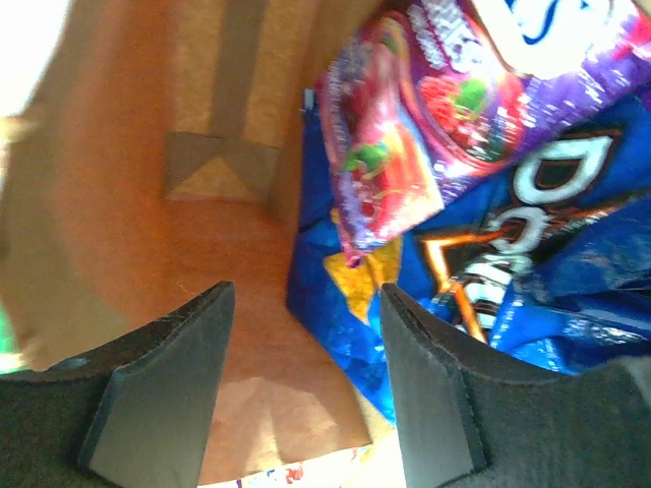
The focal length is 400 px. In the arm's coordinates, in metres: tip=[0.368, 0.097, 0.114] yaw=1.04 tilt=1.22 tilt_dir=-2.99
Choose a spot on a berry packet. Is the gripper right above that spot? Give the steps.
Berry packet: at (446, 90)
Going straight down, the gripper lands at: (428, 281)
Gap right in the image ~ 0.016 m
Gap up in the image ~ 0.080 m
Image right, in the arm's axes = (cos(yaw), sin(yaw)) = (cos(1.04), sin(1.04)) = (0.506, 0.862)
Image up, in the arm's axes = (-sin(yaw), cos(yaw)) = (-0.862, 0.506)
Move = gap right * image right + gap up * image up = 0.016 * (0.506, 0.862) + 0.080 * (-0.862, 0.506) = (-0.061, 0.054) m
Target = tip + move = (0.368, 0.097) + (-0.061, 0.054) = (0.307, 0.151) m
Length of the move = sqrt((-0.061)**2 + 0.054**2) = 0.081 m
Lined up (within 0.02 m)? 0.081 >= 0.02, so no
